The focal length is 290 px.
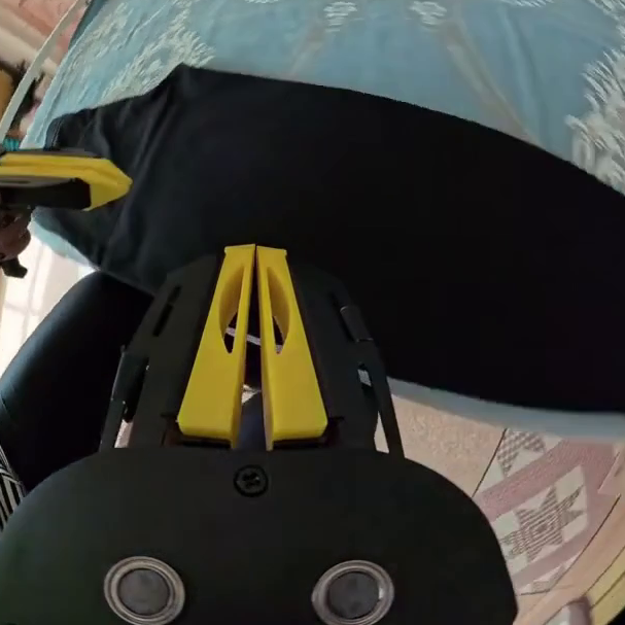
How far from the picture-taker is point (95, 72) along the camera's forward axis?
0.285 m

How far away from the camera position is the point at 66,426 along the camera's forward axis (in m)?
0.195

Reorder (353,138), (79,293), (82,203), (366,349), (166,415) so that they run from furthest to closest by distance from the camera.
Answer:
(79,293)
(353,138)
(82,203)
(366,349)
(166,415)

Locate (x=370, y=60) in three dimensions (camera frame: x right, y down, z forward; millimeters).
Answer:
(57, -192, 172)

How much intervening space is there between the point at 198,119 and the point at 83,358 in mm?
251

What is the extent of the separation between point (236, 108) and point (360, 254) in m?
0.164

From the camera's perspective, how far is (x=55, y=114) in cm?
31.0

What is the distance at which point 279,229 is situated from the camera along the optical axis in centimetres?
18.7

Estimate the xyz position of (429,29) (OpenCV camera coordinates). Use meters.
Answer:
(0.115, -0.222, 0.157)

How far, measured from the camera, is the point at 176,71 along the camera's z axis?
0.209 meters

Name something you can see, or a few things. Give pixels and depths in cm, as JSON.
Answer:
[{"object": "black pants", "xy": [393, 219], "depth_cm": 16.7}]

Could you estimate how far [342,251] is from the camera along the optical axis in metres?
0.175

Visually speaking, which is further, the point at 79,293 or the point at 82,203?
the point at 79,293

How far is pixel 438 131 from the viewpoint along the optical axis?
15.9 cm

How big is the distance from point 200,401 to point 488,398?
6.41 inches

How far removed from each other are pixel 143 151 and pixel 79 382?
0.236 metres

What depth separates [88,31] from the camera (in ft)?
1.040

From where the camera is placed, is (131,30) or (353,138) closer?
(353,138)
